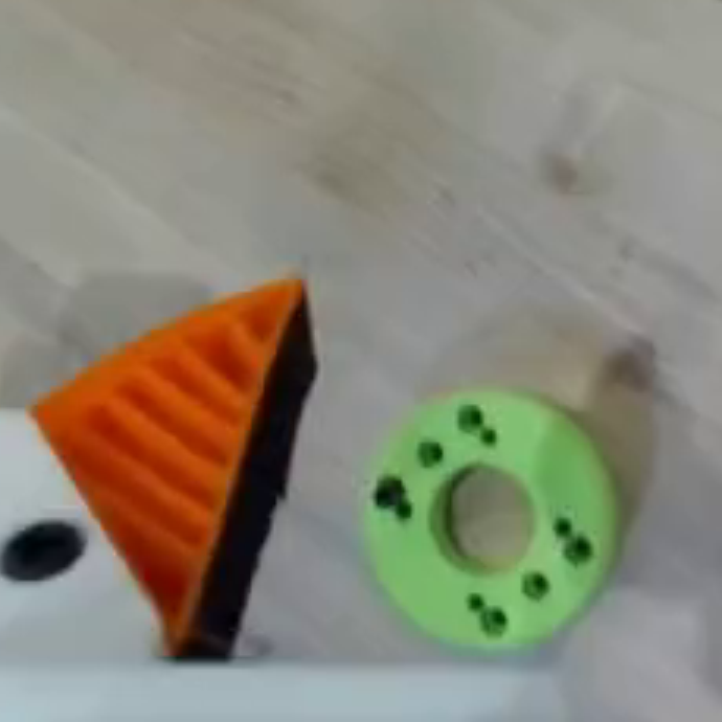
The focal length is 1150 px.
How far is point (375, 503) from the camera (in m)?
0.398
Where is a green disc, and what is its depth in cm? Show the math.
Location: (478, 607)
Opposite edges: (400, 428), (582, 610)
Apparent span = √((582 - 400)² + (610 - 428)²) = 257 px
Physical span ≈ 8.7 cm
Distance = focal length · physical span / apparent span = 1150 · 8.7 / 257 = 38.9 cm
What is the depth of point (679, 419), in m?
0.397
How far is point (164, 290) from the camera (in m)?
0.451
